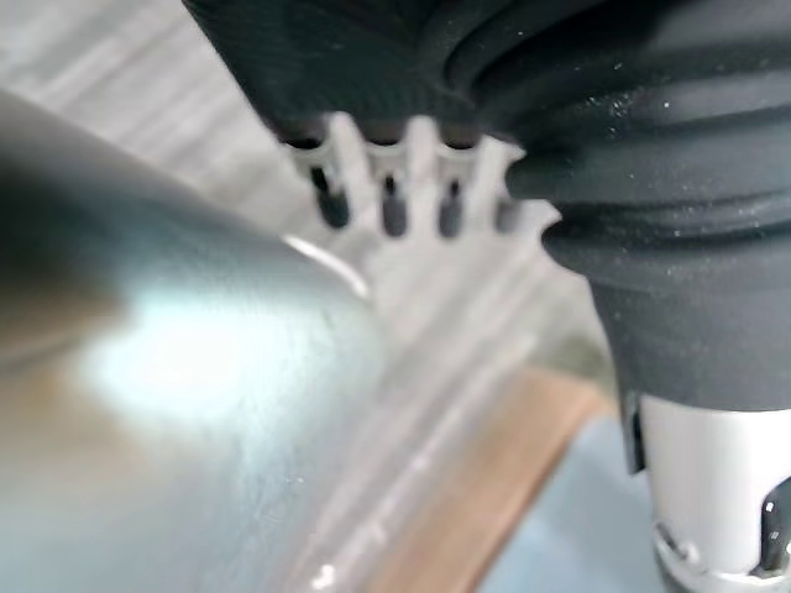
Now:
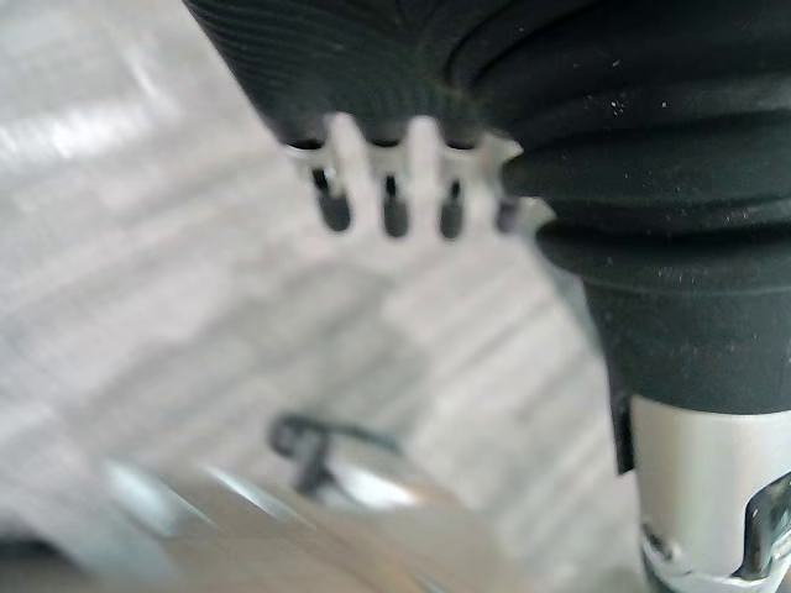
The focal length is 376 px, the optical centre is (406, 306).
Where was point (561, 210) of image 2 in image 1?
on the gripper
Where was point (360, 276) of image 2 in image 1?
hidden
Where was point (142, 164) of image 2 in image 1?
[74, 44]
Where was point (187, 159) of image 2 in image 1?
[112, 28]
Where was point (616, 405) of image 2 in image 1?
on the gripper
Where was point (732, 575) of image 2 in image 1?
on the gripper
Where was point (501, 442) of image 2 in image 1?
[481, 246]
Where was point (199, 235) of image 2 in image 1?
[150, 103]
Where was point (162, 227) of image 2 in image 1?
[114, 102]
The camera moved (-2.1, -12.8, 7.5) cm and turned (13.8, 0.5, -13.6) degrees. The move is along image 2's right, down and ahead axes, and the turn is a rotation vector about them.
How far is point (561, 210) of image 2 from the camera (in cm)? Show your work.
Same point in image 1: it moves with the camera, so can't triangulate
Depth by eye ≈ 8.1 cm
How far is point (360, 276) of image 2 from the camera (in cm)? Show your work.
Same point in image 1: hidden, so can't triangulate
Depth by eye ≈ 55.7 cm
